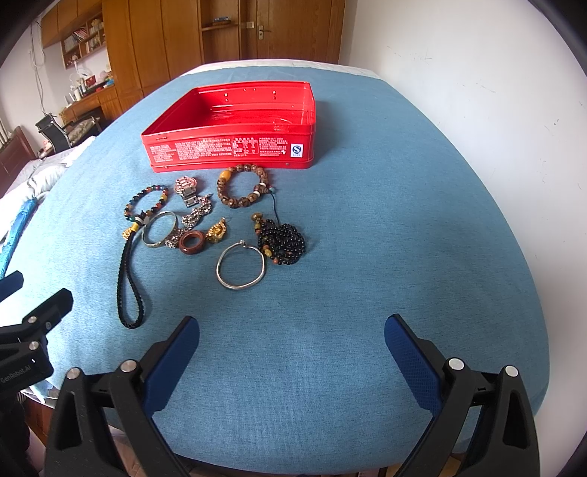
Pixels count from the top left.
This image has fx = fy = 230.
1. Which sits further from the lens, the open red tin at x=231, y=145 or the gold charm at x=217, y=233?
open red tin
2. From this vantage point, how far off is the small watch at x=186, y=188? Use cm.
25.2
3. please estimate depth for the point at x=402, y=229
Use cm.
24.4
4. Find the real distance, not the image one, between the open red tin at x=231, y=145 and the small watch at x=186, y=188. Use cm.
8.0
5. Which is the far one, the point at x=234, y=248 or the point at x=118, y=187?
point at x=118, y=187
